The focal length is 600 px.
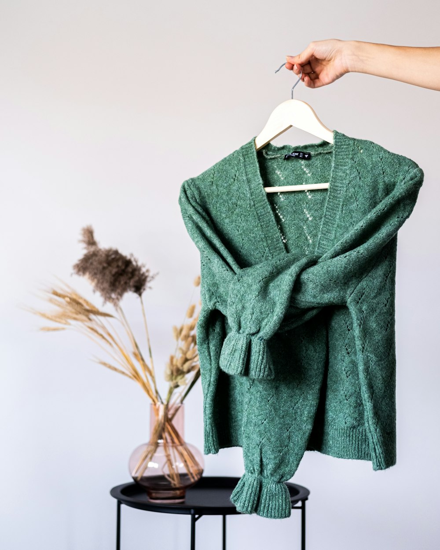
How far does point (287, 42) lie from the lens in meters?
2.30

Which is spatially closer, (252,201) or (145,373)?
(252,201)

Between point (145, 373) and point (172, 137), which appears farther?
point (172, 137)

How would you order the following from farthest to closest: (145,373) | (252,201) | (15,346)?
(15,346) > (145,373) > (252,201)

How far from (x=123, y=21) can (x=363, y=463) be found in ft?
6.26

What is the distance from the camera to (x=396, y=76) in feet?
3.85

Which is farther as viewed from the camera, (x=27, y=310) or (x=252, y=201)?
(x=27, y=310)

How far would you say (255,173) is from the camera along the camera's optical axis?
1229mm

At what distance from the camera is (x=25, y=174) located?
2.28 meters

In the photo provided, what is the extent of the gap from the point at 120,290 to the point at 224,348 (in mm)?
802

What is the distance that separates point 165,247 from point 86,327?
0.44m

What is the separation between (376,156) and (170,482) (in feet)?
3.77

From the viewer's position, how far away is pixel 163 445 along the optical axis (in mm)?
1813

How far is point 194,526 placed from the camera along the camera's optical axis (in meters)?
1.68

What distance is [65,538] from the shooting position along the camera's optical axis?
2.21 meters

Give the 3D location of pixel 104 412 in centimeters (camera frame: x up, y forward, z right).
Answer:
(-51, 225, -43)

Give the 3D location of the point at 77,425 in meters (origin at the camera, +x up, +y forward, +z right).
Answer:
(-0.56, 2.23, -0.53)

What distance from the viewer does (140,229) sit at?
2295 mm

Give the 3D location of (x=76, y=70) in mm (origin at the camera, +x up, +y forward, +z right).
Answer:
(787, 2316, -552)

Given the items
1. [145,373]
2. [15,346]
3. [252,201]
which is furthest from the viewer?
[15,346]

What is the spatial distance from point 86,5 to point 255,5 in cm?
65

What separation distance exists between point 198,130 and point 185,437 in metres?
1.17

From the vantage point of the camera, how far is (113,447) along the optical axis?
7.38 ft
